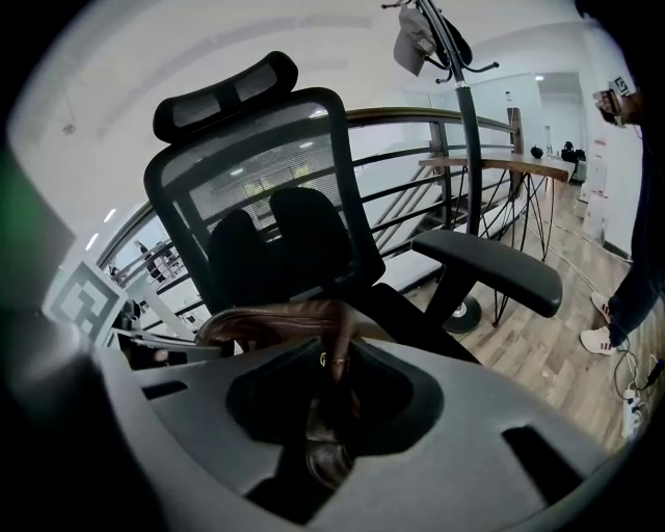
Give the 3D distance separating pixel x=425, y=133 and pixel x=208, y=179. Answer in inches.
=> The distance is about 40.8 in.
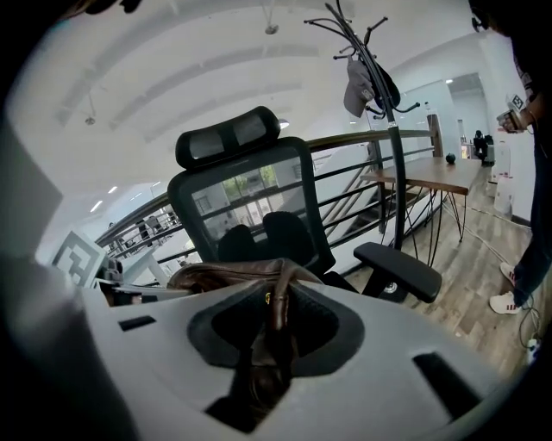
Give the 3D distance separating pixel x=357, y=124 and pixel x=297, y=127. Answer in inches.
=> The distance is about 76.5 in.
